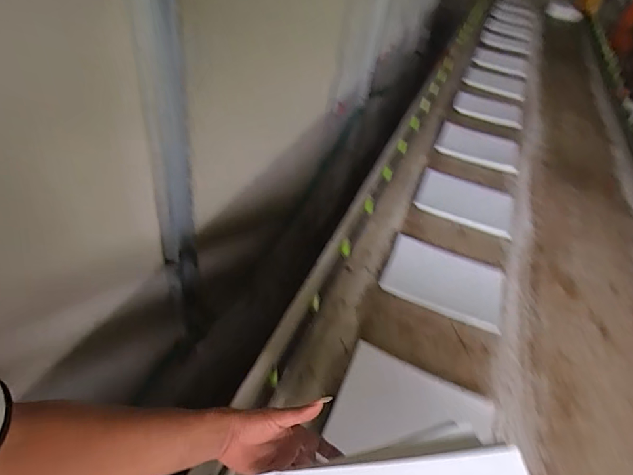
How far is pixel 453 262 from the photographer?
3.351ft

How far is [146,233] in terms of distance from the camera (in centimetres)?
80.0

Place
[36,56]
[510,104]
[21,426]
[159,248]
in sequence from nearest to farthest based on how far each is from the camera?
[21,426] < [36,56] < [159,248] < [510,104]

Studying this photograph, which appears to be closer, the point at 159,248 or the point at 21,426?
the point at 21,426

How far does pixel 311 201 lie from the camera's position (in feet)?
5.289

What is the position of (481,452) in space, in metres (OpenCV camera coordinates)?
(0.188, 0.245, 0.472)

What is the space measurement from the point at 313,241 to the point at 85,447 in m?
1.276

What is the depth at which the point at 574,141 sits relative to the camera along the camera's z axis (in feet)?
5.099

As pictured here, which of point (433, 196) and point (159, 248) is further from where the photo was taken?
point (433, 196)

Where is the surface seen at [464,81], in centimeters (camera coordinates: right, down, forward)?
(63.1, -66.6, 177.0)

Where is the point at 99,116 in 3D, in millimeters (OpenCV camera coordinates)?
(-322, -179, 613)

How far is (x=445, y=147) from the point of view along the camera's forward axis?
139.3cm

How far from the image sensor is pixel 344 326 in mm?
864

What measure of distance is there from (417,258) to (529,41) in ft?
6.379

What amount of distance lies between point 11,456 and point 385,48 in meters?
2.134

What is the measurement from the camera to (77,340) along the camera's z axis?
0.758 metres

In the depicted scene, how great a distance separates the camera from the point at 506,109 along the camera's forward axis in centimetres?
163.6

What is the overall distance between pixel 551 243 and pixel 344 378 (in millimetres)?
716

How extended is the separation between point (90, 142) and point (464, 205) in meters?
0.943

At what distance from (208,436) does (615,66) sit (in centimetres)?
249.6

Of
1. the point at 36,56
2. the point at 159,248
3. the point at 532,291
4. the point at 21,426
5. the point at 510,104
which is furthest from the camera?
the point at 510,104

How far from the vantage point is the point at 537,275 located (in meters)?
1.037

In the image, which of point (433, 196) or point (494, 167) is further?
point (494, 167)
